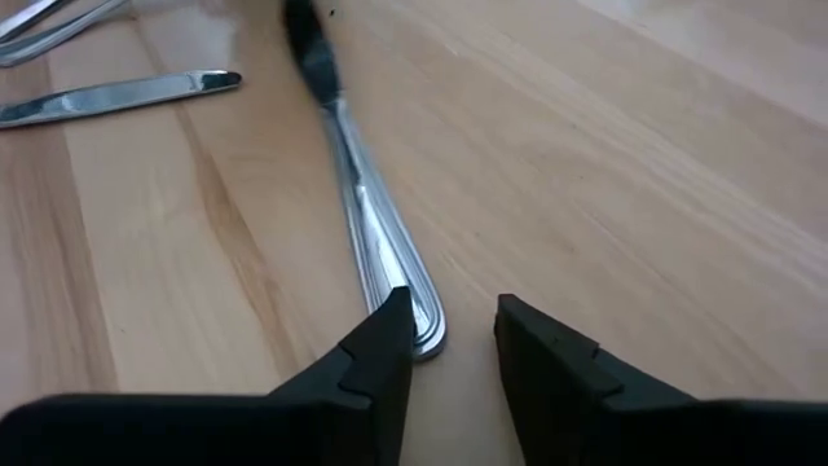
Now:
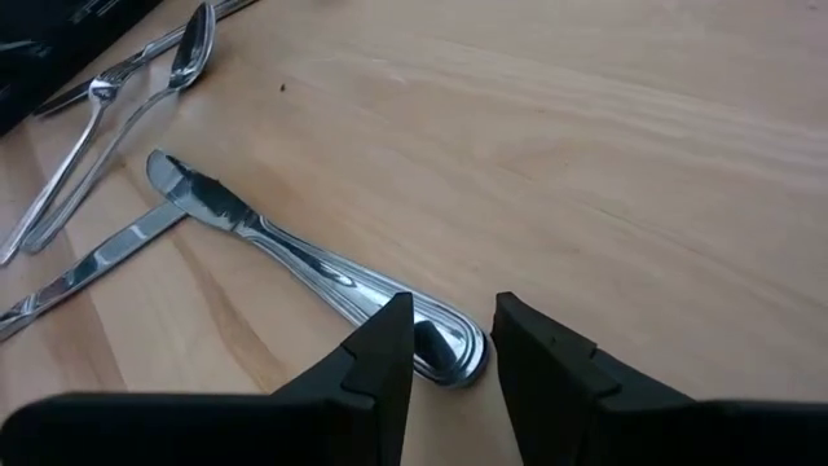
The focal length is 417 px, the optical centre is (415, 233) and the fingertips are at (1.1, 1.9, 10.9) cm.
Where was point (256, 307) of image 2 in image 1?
[255, 201]
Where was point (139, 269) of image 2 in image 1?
[128, 127]
